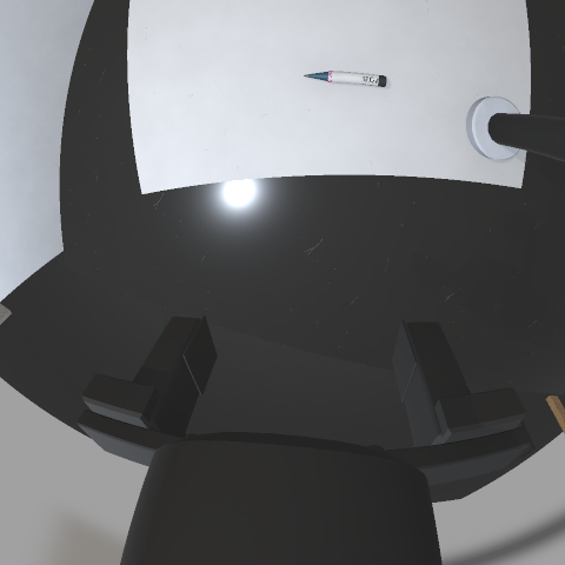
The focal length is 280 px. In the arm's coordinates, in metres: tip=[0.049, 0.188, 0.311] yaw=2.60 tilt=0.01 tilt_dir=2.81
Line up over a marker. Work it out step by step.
Marker: pixel (350, 78)
Where the gripper would land: (317, 183)
Error right in the picture ≈ 0.036 m
Error up in the picture ≈ 0.136 m
Picture right, in the arm's axes = (cos(yaw), sin(yaw)) = (cos(2.60), sin(2.60)) = (-0.857, 0.516)
Picture up, in the arm's axes = (-sin(yaw), cos(yaw)) = (-0.516, -0.857)
Move = error right × picture right + error up × picture up = 0.036 × (-0.857, 0.516) + 0.136 × (-0.516, -0.857) = (-0.101, -0.098) m
New position = tip + move = (0.049, 0.188) + (-0.101, -0.098) = (-0.052, 0.090) m
Distance to move = √((-0.101)² + (-0.098)²) = 0.141 m
Lined up already (within 0.02 m)? 0.141 ≥ 0.02, so no
